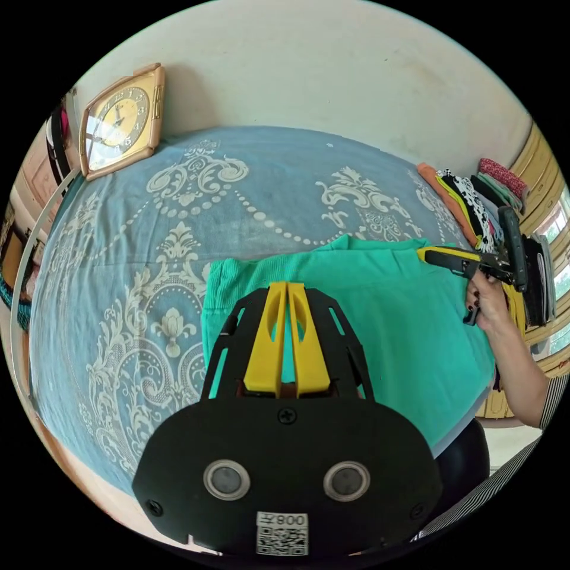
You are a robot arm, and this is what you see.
How far is the spot at pixel (319, 263) from where the picture was taken? In centimeters, please. Roughly is fine. Say it as you would aloud.
Twenty-four centimetres
How far is it from the spot at pixel (319, 263) over to the spot at pixel (414, 240)? In centimeters, please. Roughly is fine. Say it as you would aloud.
Twenty-six centimetres
How far away does the spot at pixel (414, 240) sit from the point where this was shot? In centimeters, please. Roughly is fine. Say it as you would aloud.
Thirty centimetres
From the camera's point of view, is the spot at pixel (365, 252) more than 15 centimetres away? Reply YES or NO.
YES
How far away from the viewer does the spot at pixel (388, 320) sit? In centimeters, please. Roughly is fine. Say it as you would aloud.
Twenty-two centimetres
the spot at pixel (363, 294) or the spot at pixel (175, 363) nearer to camera
The spot at pixel (175, 363)
Using depth, how far is the spot at pixel (175, 363) from the spot at pixel (388, 320)? In centimeters, please. Roughly is fine. Say it as you would aloud.
Thirty-one centimetres
What distance is the spot at pixel (309, 261) from the camera at? In centimeters, please. Roughly is fine. Say it as you would aloud.
Twenty-four centimetres
